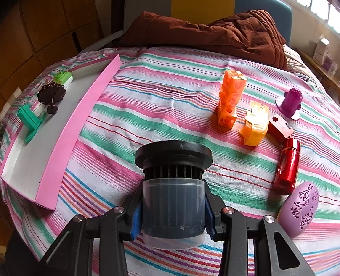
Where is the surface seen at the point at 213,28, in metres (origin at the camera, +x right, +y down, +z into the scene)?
(0.104, -0.272, 0.257)

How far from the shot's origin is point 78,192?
11.2 centimetres

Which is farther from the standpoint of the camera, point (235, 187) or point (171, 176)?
point (235, 187)

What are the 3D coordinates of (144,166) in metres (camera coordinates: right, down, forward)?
(-0.017, 0.020, 0.093)

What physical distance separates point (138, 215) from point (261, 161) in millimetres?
133

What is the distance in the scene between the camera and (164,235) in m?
0.069

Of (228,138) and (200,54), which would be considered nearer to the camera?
(228,138)

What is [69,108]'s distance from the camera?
197 mm

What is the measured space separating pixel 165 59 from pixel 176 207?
289mm

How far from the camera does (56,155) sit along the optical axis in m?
0.111

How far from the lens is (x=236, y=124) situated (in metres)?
0.161

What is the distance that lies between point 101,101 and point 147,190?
0.169 metres

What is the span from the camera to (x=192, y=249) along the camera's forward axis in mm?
85

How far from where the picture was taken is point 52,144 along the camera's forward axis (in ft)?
0.497

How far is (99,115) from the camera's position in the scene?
17.6 centimetres

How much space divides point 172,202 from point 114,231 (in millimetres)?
37

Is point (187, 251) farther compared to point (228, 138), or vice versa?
point (228, 138)
